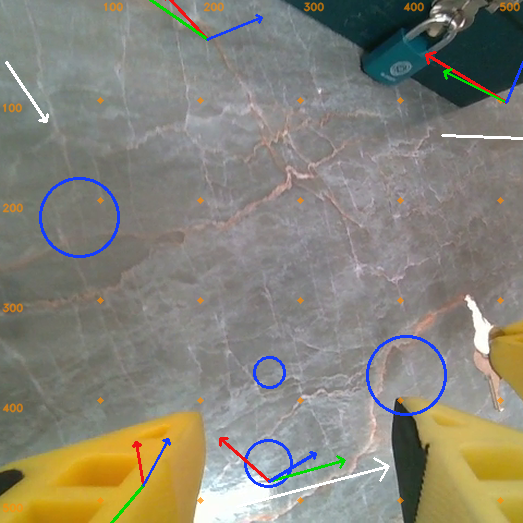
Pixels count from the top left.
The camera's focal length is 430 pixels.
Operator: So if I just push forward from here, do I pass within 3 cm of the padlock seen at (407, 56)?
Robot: no
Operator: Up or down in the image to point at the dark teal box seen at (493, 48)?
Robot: up
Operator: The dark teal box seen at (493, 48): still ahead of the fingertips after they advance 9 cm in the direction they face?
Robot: yes
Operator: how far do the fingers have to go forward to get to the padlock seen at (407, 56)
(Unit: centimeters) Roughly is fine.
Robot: 15 cm
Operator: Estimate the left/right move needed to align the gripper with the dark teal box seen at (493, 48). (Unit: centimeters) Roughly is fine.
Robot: 9 cm to the right
